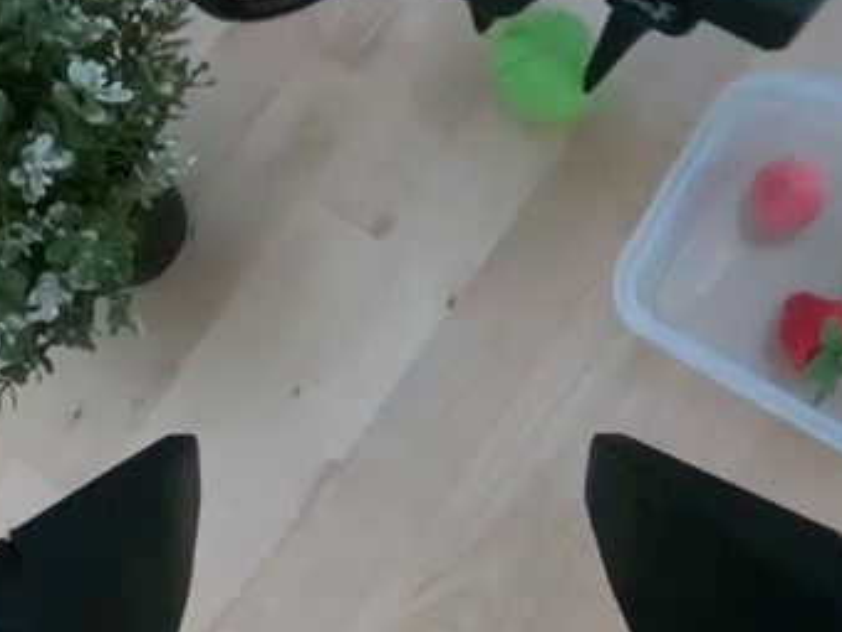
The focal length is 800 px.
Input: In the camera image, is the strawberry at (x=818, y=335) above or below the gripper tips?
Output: In the camera image, the strawberry at (x=818, y=335) is above the gripper tips.
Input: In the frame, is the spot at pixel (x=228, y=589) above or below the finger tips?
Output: In the frame, the spot at pixel (x=228, y=589) is below the finger tips.
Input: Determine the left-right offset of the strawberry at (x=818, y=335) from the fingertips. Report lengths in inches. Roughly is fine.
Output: From here, 7 inches to the right.
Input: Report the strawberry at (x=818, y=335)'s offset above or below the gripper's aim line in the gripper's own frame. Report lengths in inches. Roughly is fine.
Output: It's 2 inches down.
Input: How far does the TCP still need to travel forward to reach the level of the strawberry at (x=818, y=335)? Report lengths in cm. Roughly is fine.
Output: 20 centimeters from the fingertips.
